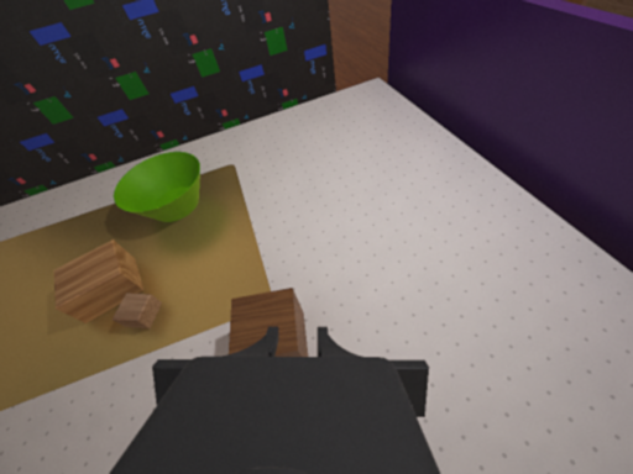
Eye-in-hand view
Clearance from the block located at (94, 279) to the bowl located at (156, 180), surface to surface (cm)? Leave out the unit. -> 3.7
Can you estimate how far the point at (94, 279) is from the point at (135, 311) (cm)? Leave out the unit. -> 5.6
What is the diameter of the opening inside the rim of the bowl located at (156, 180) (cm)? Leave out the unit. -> 11.1
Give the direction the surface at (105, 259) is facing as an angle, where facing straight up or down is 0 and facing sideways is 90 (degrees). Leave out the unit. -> 0
